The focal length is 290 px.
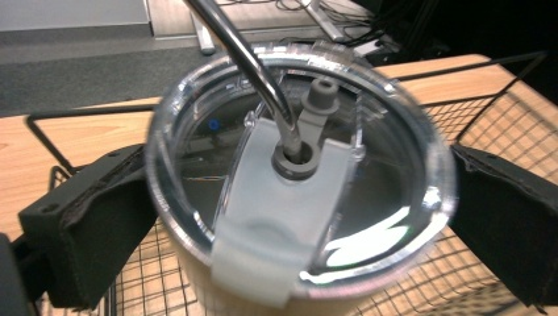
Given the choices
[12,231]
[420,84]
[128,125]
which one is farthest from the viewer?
[420,84]

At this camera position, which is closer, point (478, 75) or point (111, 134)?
point (111, 134)

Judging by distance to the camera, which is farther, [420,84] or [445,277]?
[420,84]

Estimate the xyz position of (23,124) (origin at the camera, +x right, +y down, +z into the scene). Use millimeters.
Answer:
(-258, -34, 285)

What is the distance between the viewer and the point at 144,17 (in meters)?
1.488

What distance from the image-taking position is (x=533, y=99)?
432 millimetres

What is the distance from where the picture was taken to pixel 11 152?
264 mm

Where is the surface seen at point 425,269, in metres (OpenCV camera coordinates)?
(0.127, 0.096, 0.247)

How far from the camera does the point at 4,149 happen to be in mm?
265

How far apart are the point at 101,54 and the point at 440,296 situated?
1.612m

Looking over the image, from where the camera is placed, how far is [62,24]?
135.9 cm

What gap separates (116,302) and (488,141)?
0.428 metres

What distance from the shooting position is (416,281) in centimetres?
24.0

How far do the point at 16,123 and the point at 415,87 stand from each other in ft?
1.593

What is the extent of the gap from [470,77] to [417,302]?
382 mm

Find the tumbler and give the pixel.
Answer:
(299, 191)

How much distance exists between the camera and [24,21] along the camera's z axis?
1289mm

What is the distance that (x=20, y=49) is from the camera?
1311 millimetres
